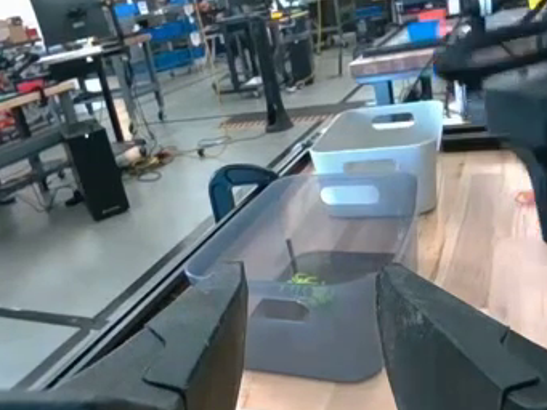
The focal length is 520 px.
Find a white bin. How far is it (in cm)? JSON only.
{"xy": [360, 152], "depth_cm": 54.5}
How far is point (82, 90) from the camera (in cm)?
370.4
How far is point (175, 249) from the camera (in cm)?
275.4
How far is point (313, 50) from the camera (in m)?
5.51
